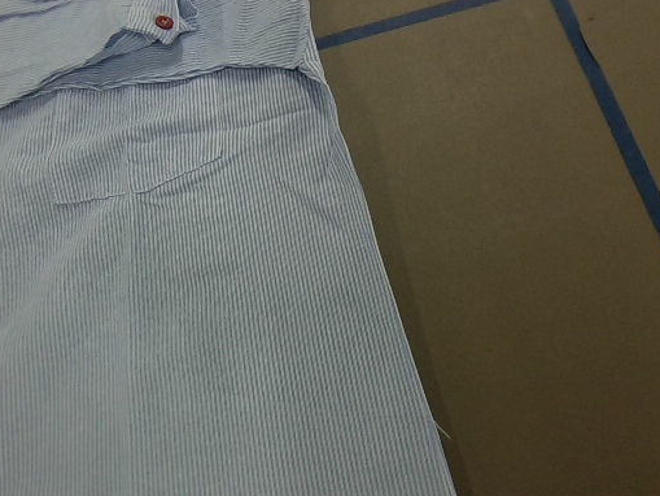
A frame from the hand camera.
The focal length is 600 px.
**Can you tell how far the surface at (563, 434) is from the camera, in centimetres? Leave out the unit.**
28.8

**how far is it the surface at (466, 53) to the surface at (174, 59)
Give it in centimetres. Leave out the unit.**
19.2

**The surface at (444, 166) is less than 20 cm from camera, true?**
no

